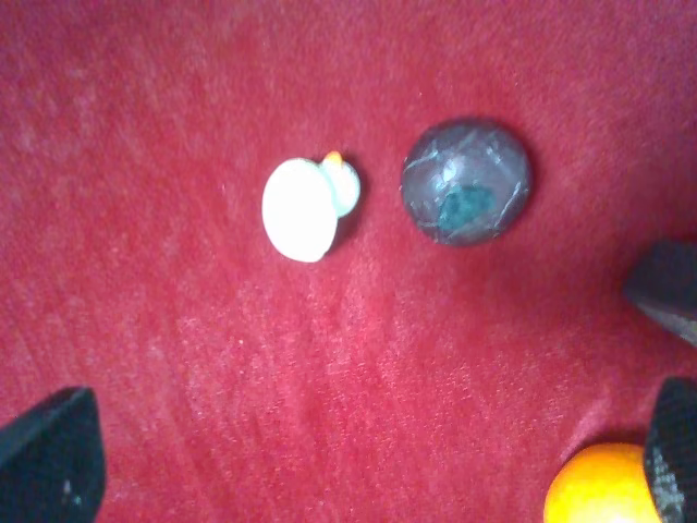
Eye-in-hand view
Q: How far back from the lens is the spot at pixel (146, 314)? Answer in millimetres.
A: 346 millimetres
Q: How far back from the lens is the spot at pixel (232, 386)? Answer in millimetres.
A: 356 millimetres
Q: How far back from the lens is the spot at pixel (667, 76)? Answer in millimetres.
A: 331 millimetres
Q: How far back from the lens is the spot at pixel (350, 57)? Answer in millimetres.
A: 329 millimetres
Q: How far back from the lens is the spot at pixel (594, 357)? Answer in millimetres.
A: 355 millimetres
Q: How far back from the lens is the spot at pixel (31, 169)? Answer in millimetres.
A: 335 millimetres
